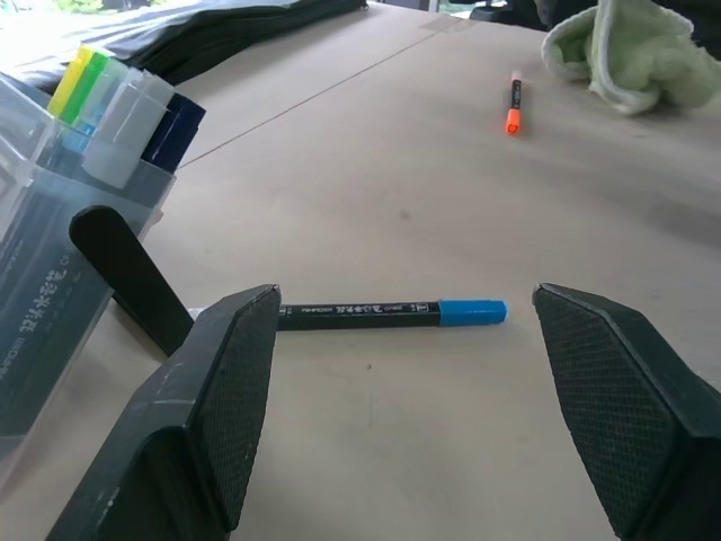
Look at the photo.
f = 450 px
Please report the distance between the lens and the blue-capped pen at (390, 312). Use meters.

About 0.190 m from the camera.

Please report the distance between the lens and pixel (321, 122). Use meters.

About 0.347 m from the camera.

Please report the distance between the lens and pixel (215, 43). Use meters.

About 0.424 m from the camera.

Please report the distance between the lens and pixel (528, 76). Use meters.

About 0.461 m from the camera.

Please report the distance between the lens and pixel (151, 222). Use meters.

About 0.127 m from the camera.

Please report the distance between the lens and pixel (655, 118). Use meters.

About 0.392 m from the camera.

